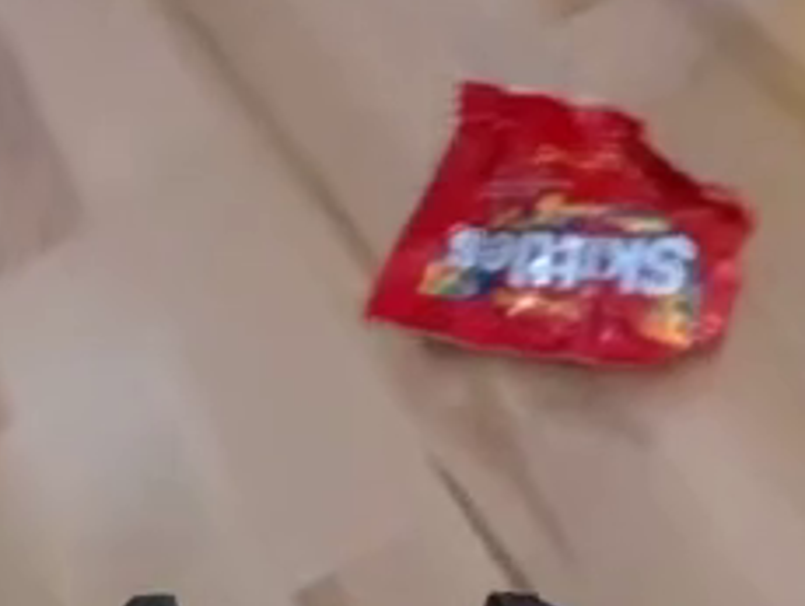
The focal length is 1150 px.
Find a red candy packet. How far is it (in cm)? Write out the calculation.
Location: (565, 257)
Edges: (421, 203), (736, 266)
Span in the image = √((736 - 421)² + (266 - 203)²) = 321 px
True span ≈ 7.7 cm
Depth = focal length × true span / span in the image = 1150 × 7.7 / 321 = 27.6 cm
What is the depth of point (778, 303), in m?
0.256
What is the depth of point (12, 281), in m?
0.322
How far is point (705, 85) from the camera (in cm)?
28.8
